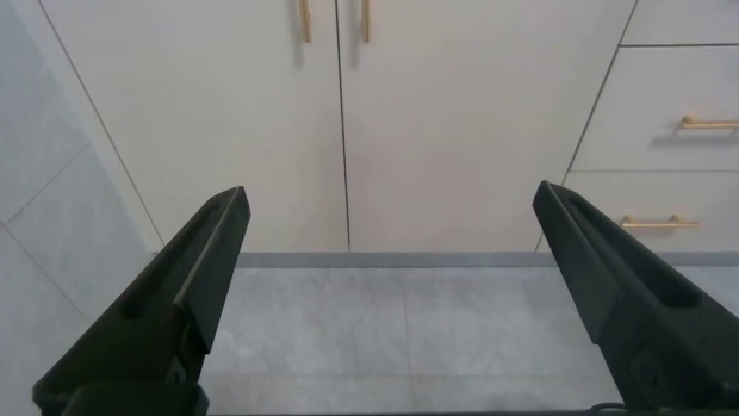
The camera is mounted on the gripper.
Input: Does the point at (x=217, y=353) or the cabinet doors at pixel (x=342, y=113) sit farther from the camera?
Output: The point at (x=217, y=353) is further.
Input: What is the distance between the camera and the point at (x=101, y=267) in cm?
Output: About 67.0 centimeters from the camera.
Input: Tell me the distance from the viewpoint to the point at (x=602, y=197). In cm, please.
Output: Roughly 76.4 centimeters.
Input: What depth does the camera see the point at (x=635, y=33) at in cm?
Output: The camera is 54.9 centimeters from the point at (x=635, y=33).
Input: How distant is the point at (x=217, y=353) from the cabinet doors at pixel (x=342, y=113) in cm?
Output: Around 57.0 centimeters, point to point.
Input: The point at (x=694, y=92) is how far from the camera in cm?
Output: About 61.7 centimeters from the camera.
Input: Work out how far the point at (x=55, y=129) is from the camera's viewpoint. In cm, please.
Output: It's roughly 56.6 centimeters from the lens.
